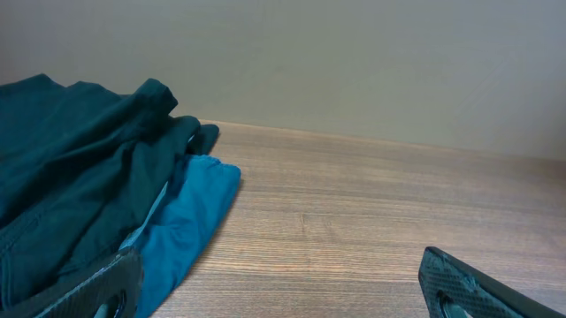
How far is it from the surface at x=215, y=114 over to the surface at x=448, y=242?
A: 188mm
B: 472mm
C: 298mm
B
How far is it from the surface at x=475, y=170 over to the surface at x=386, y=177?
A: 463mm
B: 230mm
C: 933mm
B
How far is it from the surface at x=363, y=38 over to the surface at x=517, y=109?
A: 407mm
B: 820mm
A
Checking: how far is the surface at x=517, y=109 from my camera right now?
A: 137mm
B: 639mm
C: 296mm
B
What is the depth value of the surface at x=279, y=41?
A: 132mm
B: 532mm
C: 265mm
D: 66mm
B
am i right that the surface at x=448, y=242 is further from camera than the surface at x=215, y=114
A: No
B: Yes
A
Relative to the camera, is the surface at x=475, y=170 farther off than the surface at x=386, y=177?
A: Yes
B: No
A
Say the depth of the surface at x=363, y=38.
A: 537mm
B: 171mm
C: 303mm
A
